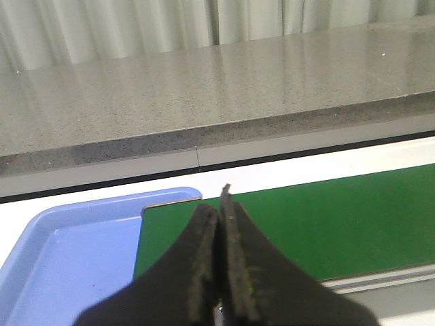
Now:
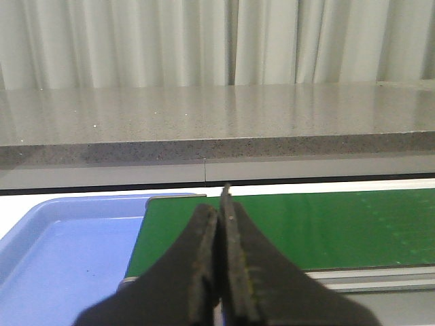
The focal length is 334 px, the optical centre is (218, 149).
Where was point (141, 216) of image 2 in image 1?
[140, 218]
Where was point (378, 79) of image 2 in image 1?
[369, 21]
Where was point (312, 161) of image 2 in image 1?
[305, 136]
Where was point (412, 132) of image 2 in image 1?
[405, 95]
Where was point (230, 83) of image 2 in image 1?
[214, 43]
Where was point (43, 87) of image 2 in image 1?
[19, 69]
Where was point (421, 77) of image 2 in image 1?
[415, 13]
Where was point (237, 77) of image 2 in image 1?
[221, 34]
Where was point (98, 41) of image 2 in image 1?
[68, 13]
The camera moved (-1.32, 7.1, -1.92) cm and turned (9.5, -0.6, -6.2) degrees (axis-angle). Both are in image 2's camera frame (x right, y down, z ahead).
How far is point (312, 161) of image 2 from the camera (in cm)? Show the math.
Match in image 1: (305, 136)
Lens distortion: small
With the camera's turn undone = (305, 136) rotated by (-9.5, 0.6, 6.2) degrees = (307, 201)
Parallax in y = 201 - 161 = 40 px
Pixels from centre = 201 - 149 = 52 px
Depth = (focal length × move down - pixels from centre × move ahead) / parallax = (334 × 7.1 - 52 × (-1.92)) / 40 = (2371.4 - (-99.84)) / 40 = 2471.24 / 40 = 61.8 cm
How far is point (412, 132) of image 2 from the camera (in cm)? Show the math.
Match in image 1: (405, 95)
Lens distortion: small
With the camera's turn undone = (405, 95) rotated by (-9.5, 0.6, 6.2) degrees = (410, 171)
Parallax in y = 171 - 132 = 39 px
Pixels from centre = 171 - 149 = 22 px
Depth = (focal length × move down - pixels from centre × move ahead) / parallax = (334 × 7.1 - 22 × (-1.92)) / 39 = (2371.4 - (-42.24)) / 39 = 2413.64 / 39 = 61.9 cm
